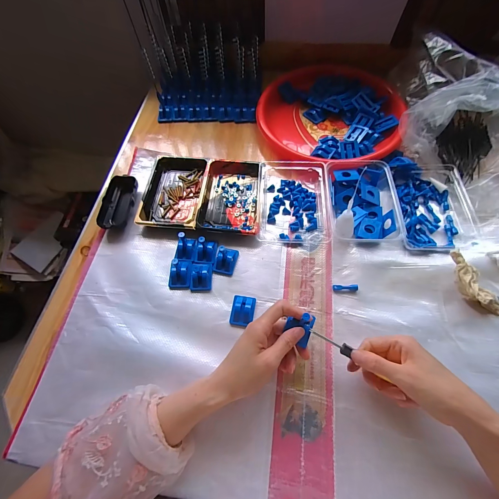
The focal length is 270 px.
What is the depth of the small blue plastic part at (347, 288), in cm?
41.6
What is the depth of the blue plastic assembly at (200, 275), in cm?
43.2
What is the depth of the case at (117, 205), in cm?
50.0
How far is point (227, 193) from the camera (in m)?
0.485
